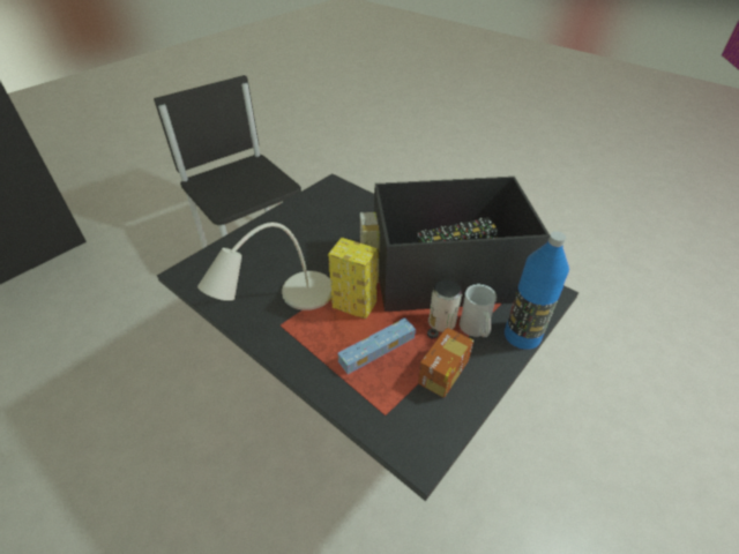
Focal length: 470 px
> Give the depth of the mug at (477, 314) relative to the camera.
109.6 centimetres.
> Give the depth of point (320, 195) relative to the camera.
158.8 centimetres.
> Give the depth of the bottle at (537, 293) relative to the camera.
100.0 centimetres.
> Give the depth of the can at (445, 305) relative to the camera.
108.8 centimetres.
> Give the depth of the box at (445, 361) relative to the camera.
99.8 centimetres.
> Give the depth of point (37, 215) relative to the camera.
233.4 centimetres.
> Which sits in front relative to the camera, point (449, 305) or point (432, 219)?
Point (449, 305).
